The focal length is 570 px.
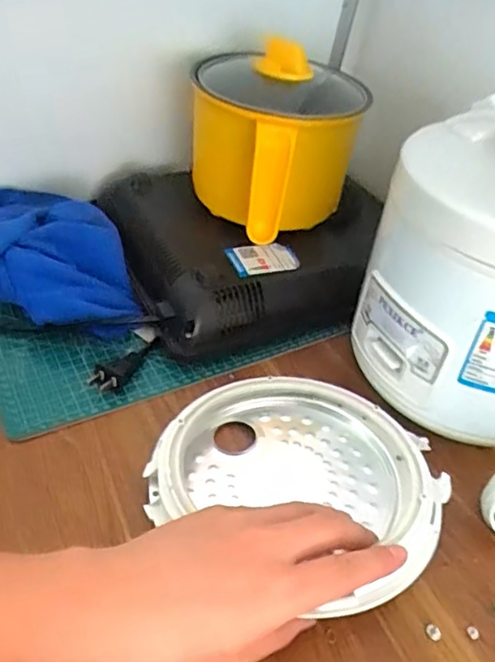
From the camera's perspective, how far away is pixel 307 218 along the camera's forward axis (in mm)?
554

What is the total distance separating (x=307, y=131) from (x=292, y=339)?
0.602 ft

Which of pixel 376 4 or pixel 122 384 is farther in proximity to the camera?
pixel 376 4

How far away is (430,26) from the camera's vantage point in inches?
29.68

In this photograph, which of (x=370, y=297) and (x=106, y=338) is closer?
(x=370, y=297)

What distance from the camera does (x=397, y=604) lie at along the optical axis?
0.357 metres

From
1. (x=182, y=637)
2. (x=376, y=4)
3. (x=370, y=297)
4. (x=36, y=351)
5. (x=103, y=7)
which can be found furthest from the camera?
(x=376, y=4)

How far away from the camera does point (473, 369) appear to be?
39.2 centimetres

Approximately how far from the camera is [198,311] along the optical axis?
0.500m

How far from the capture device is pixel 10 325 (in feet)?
1.690

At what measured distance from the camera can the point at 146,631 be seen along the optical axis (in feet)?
0.875

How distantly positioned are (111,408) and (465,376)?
276 millimetres

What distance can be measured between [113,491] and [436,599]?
0.227 metres

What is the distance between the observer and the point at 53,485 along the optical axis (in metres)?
0.404

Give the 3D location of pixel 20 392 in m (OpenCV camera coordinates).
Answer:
(-0.186, 0.051, 0.469)

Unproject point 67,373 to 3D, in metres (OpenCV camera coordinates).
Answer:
(-0.152, 0.036, 0.483)

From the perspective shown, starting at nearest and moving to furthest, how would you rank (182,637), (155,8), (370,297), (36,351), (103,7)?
(182,637)
(103,7)
(155,8)
(370,297)
(36,351)

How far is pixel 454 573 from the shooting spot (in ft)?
1.236

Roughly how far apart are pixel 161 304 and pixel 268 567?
279mm

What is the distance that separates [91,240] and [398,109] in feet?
1.707

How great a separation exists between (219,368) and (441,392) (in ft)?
0.619

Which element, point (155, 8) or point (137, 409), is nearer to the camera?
point (155, 8)

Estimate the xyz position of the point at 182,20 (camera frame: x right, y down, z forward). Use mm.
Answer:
(-50, -243, 445)
